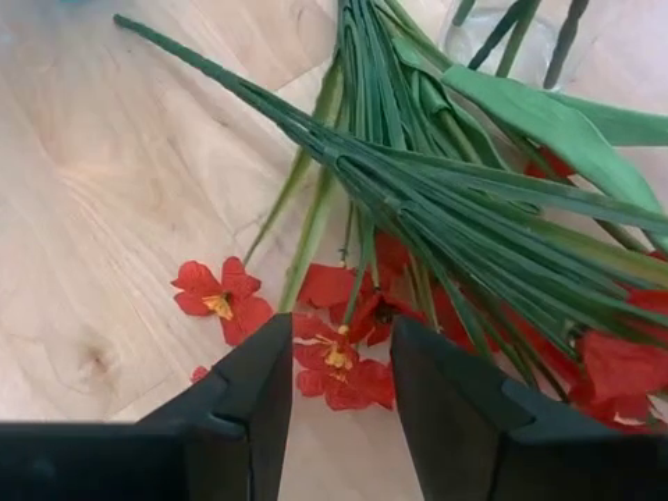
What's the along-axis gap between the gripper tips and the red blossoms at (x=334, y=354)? 38 mm.
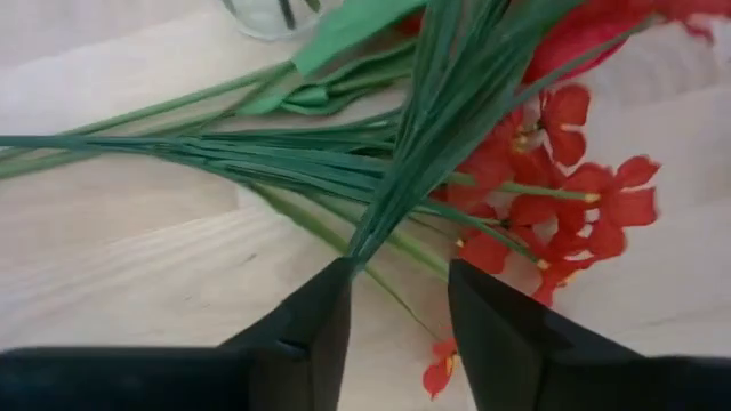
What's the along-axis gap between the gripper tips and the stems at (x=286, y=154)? 71 mm.
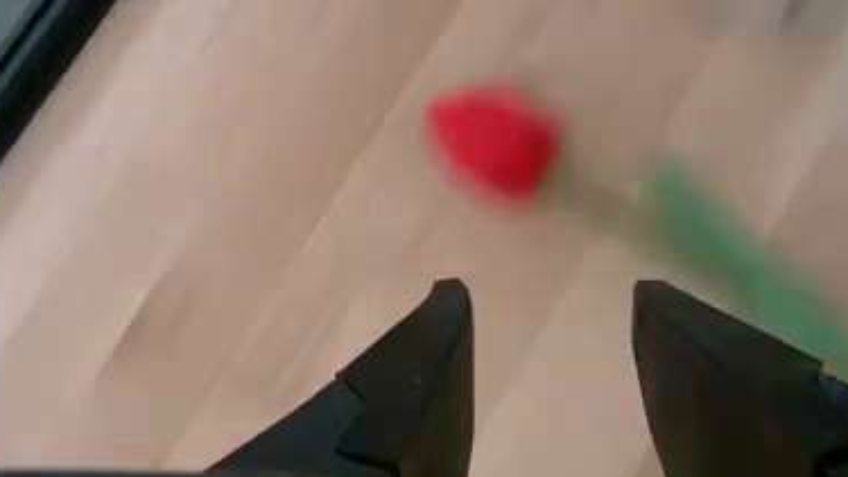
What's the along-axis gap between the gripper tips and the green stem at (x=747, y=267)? 109 mm.
